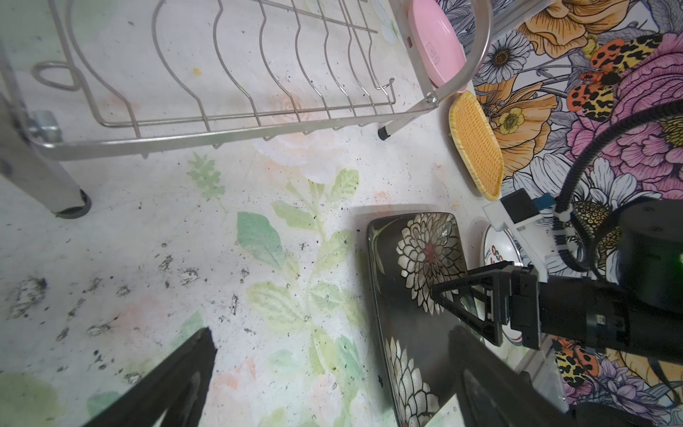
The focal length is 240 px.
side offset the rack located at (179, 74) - left by 117 millimetres
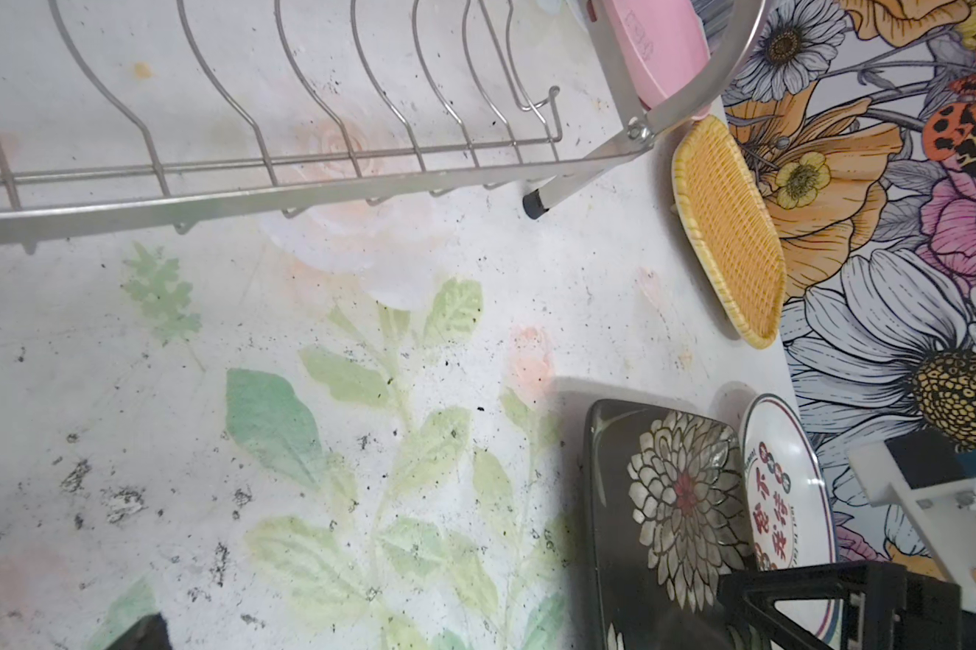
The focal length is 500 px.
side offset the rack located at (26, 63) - left by 130 millimetres
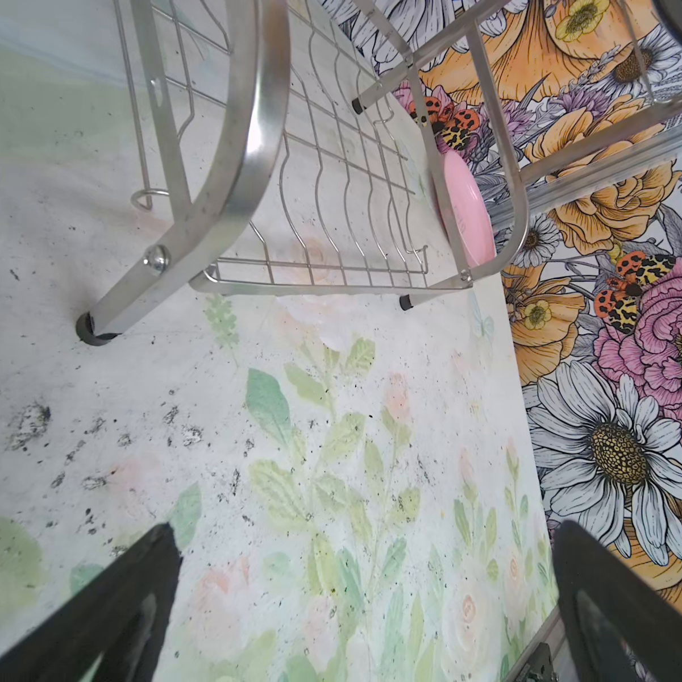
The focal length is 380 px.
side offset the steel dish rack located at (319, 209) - left by 38 millimetres
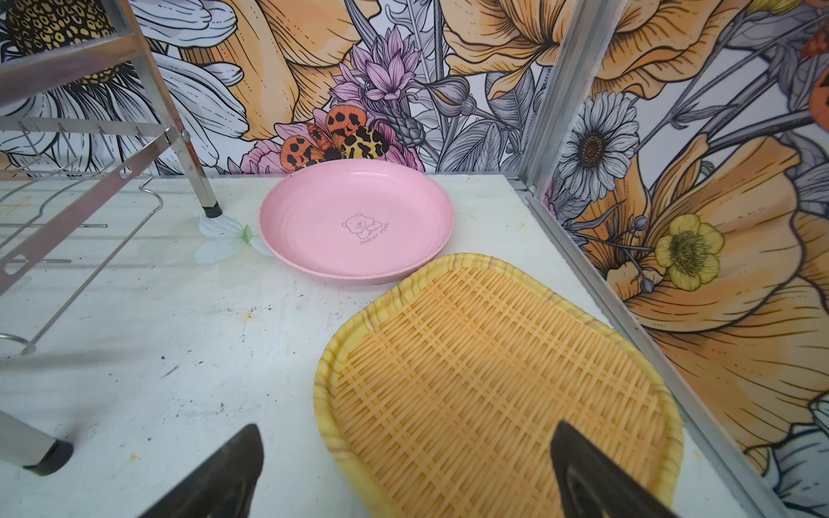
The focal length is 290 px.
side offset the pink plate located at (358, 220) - left by 50 millimetres
